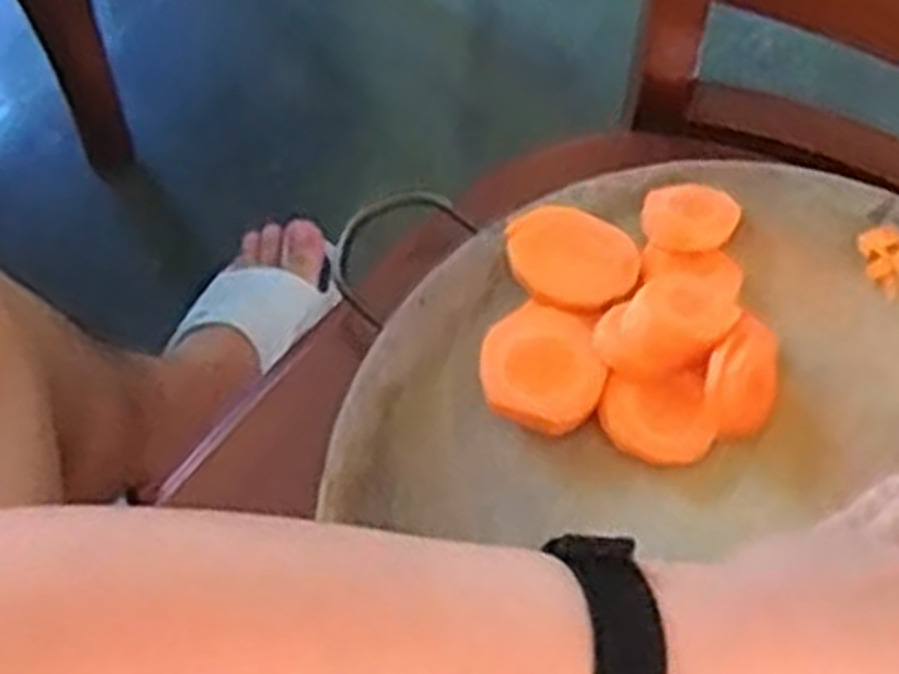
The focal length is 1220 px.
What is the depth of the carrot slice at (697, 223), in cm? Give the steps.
Opposite edges: (639, 218), (741, 218)
Actual size ≈ 4.6 cm
Apparent size = 741 − 639 = 102 px
Depth = focal length × actual size ÷ apparent size = 1220 × 4.6 ÷ 102 = 55.0 cm
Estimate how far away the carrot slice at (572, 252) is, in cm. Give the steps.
Opposite edges: (506, 256), (641, 256)
Actual size ≈ 5.8 cm
Apparent size = 641 − 506 = 135 px
Depth = focal length × actual size ÷ apparent size = 1220 × 5.8 ÷ 135 = 52.4 cm
